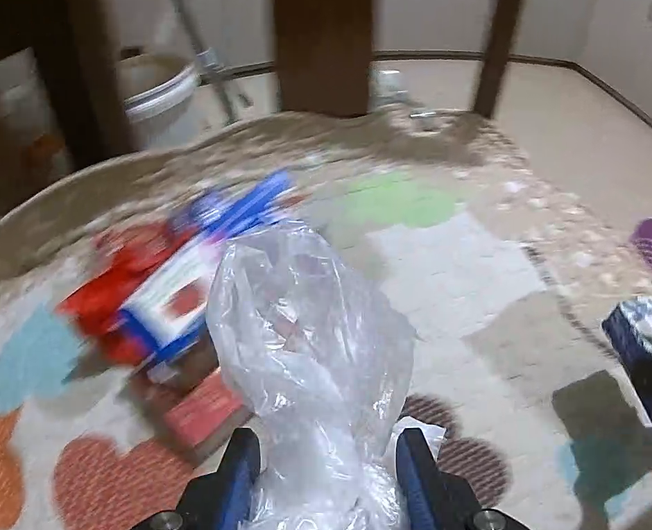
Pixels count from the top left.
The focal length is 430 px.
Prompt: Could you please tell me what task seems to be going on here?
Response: The gripper seems to be picking up or moving a clear plastic bag.

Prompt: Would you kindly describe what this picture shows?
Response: A gripper with two dark fingers is at a crumpled clear plastic bag on a patterned fabric surface, with red and blue packages nearby and a white bucket in the background.

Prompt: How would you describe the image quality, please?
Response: Somewhat blurry, with visible motion blur.

Prompt: What's the camera's distance to the spot at 318,23, in m? Answer in JSON.
Response: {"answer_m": 0.313}

Prompt: Looking at this photo, what's the depth of the white bucket located at 159,98, in m? Answer in JSON.
Response: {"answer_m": 0.761}

Prompt: Which one is less deep in the scene, the spot located at 471,285 or the red wrapper located at 117,278? Answer in JSON.
Response: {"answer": "red wrapper"}

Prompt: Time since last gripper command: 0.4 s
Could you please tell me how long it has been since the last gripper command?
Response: It has been 0.4 s since the last gripper command.

